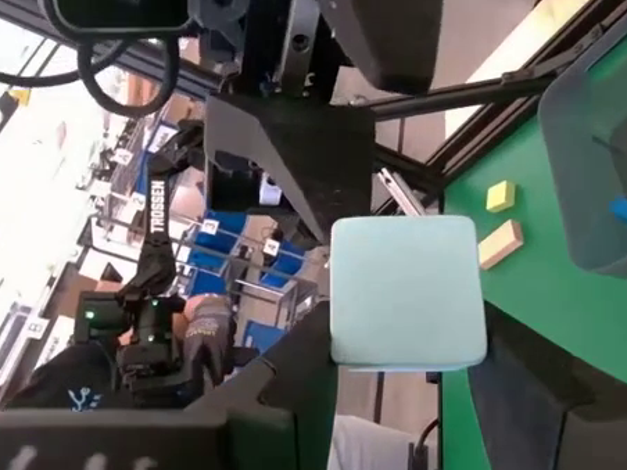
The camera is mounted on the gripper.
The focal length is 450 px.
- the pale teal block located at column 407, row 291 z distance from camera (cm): 9
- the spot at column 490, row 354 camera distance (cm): 8
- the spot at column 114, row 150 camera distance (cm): 334
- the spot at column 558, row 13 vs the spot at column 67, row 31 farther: spot at column 558, row 13
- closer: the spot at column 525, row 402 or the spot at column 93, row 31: spot at column 525, row 402
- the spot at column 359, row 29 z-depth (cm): 9
